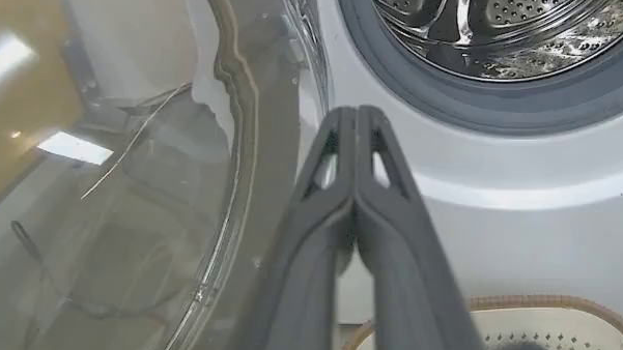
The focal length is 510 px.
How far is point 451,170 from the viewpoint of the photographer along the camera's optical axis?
525 millimetres

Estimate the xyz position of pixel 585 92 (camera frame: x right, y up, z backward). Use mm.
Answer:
(259, 76, -453)

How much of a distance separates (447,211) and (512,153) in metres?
0.092

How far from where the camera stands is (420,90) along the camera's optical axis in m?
0.477

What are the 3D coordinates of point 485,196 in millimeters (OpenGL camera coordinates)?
(182, -23, -529)

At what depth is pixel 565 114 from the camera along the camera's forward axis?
0.462m

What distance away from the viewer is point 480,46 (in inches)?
31.69

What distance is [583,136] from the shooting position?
1.549 feet

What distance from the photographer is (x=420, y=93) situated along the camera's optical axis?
1.568 feet

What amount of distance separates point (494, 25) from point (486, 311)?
0.471m

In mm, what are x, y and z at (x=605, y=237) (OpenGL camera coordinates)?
(313, -69, -527)

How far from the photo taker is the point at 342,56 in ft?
1.521

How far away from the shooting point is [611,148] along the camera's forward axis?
474 millimetres

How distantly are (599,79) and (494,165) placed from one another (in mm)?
132

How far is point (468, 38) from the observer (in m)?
0.817
